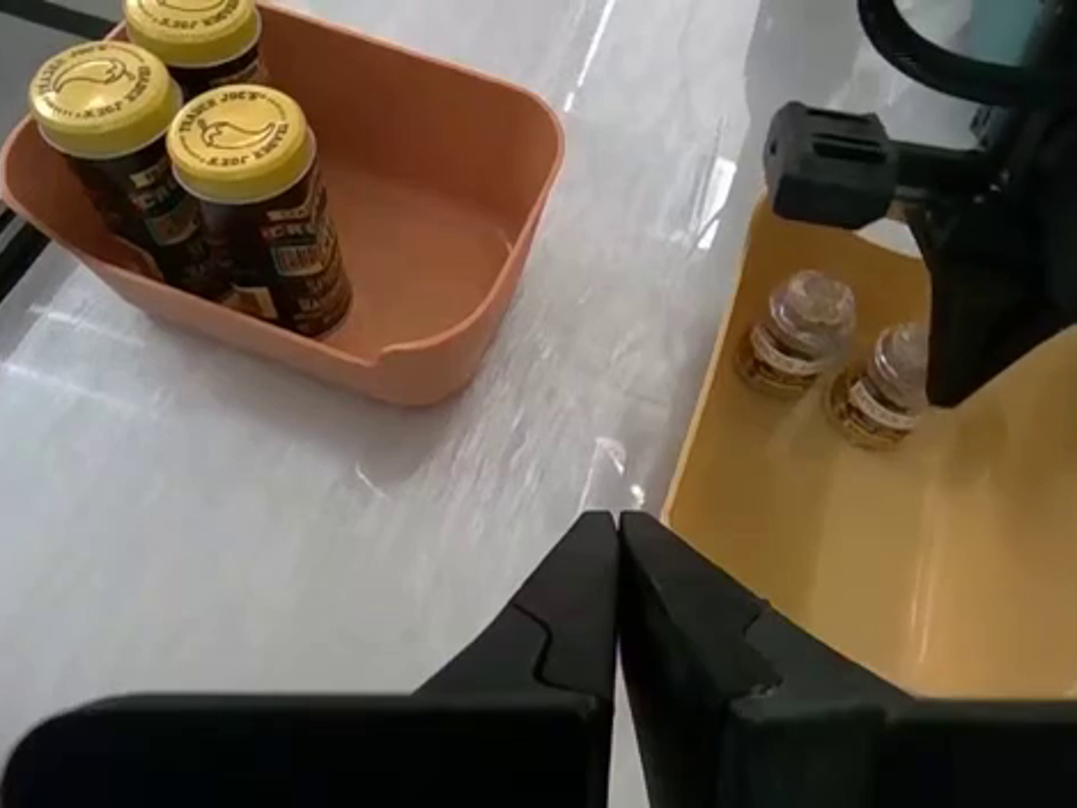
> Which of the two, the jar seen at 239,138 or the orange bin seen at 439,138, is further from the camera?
The orange bin is deeper.
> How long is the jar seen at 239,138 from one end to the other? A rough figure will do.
11 centimetres, roughly.
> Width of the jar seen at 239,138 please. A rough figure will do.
Approximately 5 centimetres.
